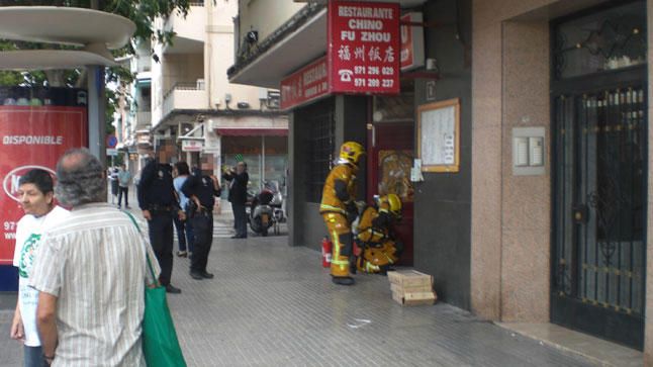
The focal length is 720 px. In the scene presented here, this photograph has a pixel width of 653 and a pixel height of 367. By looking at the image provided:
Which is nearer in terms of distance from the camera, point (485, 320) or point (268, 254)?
point (485, 320)

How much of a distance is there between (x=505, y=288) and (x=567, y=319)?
64cm

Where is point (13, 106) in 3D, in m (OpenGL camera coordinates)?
(-3.41, 0.84, -7.87)

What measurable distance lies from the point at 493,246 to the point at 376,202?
3760mm

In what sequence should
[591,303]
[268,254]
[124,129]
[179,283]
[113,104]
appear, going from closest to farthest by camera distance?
1. [591,303]
2. [179,283]
3. [268,254]
4. [113,104]
5. [124,129]

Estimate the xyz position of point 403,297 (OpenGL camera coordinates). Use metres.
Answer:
(0.88, -1.30, -8.19)

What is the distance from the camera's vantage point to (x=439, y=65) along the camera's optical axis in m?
8.20

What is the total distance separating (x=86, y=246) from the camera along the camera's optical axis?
9.80 feet

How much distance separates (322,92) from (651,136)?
7164 mm

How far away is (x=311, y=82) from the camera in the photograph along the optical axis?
12531mm

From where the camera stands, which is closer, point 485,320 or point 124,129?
point 485,320

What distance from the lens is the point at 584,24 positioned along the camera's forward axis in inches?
263

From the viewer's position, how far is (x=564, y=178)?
6953mm

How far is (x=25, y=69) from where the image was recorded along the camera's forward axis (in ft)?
26.5

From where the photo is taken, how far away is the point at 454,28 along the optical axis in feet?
25.9

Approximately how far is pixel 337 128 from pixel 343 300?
3611 millimetres

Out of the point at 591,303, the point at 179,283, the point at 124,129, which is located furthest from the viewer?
the point at 124,129

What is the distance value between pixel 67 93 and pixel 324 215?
3654 millimetres

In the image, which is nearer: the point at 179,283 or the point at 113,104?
the point at 179,283

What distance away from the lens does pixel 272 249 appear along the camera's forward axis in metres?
14.1

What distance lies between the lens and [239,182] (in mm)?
15961

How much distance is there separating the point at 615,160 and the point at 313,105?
8138mm

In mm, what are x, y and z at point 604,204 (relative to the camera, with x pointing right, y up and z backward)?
(2467, -188, -6391)
